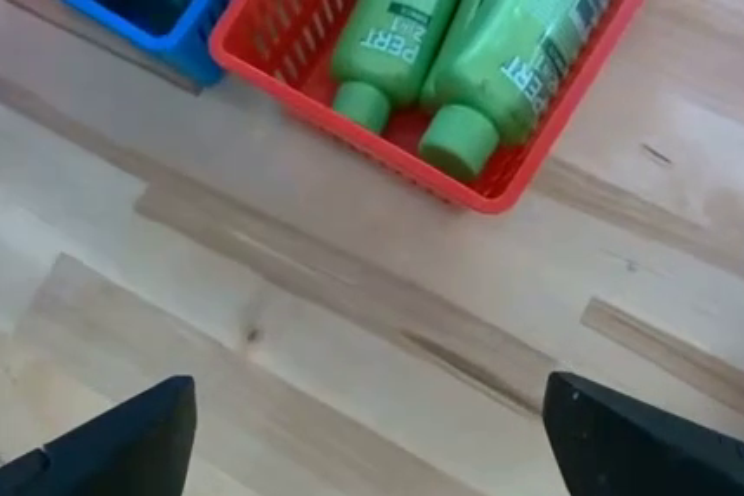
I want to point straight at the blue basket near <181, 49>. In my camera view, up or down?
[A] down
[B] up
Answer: [B]
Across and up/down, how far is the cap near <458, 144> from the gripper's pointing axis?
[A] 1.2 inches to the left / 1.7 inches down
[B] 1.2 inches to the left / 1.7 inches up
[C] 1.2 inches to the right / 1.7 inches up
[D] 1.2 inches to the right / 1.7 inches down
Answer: [C]
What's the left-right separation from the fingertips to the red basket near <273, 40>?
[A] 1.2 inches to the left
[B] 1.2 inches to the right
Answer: [A]
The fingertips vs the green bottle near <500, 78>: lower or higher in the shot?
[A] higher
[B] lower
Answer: [B]
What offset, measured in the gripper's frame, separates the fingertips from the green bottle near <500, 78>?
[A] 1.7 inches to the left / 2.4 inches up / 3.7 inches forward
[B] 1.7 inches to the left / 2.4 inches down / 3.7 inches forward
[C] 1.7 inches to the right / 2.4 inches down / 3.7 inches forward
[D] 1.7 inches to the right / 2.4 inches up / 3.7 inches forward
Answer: [D]
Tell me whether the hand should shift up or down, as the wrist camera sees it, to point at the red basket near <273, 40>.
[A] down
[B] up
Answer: [B]
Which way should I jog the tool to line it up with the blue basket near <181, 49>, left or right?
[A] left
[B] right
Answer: [A]
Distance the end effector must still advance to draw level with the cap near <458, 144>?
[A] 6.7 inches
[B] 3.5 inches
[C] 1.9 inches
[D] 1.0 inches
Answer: [B]
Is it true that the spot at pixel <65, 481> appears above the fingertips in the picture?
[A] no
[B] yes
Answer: [A]
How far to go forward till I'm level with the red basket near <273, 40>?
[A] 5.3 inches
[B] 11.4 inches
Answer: [A]
